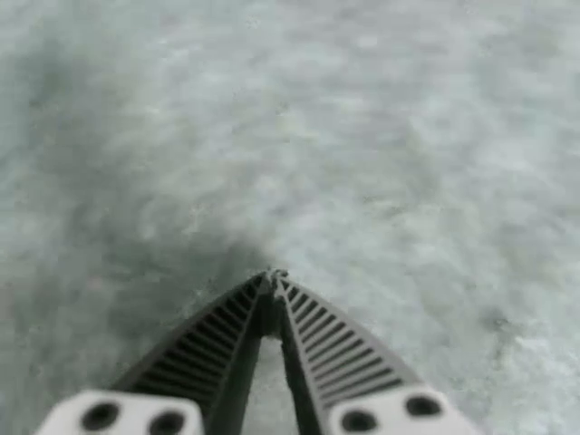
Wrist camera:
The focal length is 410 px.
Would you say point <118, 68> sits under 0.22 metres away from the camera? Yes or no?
Yes.

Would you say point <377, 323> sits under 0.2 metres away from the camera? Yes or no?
Yes.

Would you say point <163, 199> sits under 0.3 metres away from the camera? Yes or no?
Yes.

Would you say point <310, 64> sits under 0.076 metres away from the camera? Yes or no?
No.

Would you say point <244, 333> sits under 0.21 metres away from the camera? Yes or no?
Yes.

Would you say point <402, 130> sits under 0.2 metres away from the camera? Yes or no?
Yes.

